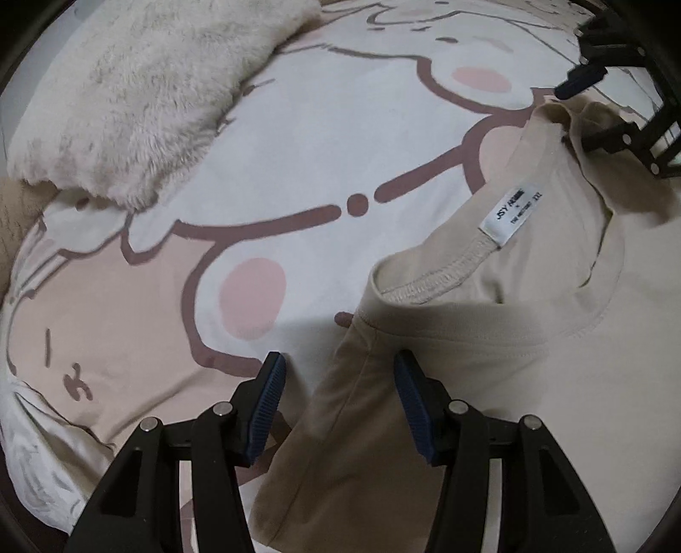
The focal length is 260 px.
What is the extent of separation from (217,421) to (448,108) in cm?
20.5

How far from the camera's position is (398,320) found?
0.103 meters

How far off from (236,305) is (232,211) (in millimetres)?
64

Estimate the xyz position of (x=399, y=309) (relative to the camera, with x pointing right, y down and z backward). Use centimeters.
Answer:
(2.4, 0.7, -10.1)

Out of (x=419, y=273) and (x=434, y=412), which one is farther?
(x=419, y=273)

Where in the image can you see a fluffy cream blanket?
[149, 85]

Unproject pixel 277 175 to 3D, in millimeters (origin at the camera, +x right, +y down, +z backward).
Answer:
(-38, -74, -151)

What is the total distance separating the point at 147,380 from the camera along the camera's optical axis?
0.447ft

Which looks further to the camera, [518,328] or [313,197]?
[313,197]

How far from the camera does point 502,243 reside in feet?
0.340

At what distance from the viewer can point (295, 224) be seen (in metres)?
0.139

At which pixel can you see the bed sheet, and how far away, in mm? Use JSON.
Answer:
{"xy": [298, 141], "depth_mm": 154}

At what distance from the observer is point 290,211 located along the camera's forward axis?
142mm

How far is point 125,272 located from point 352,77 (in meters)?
0.254

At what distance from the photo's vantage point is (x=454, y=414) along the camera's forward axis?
0.069m

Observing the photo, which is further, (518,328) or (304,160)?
(304,160)

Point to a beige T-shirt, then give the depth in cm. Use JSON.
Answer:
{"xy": [532, 362], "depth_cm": 8.9}

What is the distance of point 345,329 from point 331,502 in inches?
3.44

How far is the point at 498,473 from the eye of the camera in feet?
0.260

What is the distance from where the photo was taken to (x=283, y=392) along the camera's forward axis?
119 millimetres
